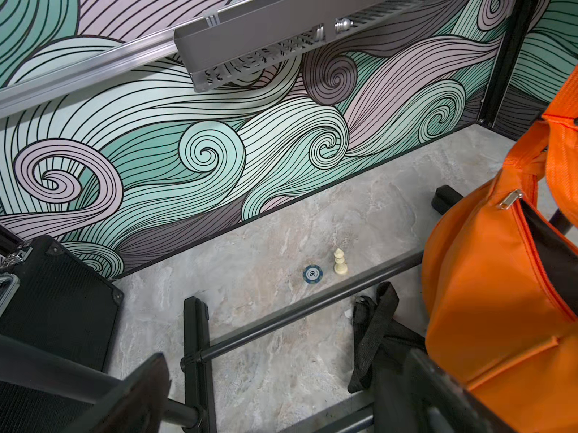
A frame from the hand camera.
What's the spatial distance between pixel (x=382, y=200) and pixel (x=134, y=201)?
A: 576 mm B: 971 mm
A: 576 mm
Camera distance of pixel (x=182, y=290)?
A: 272 mm B: 540 mm
B: 540 mm
i need the depth for pixel (x=24, y=368)
A: 165 mm B: 89 mm
A: 165 mm
camera to pixel (x=308, y=342) distance pls
A: 1074 mm B: 1744 mm C: 408 mm D: 662 mm
C: 408 mm
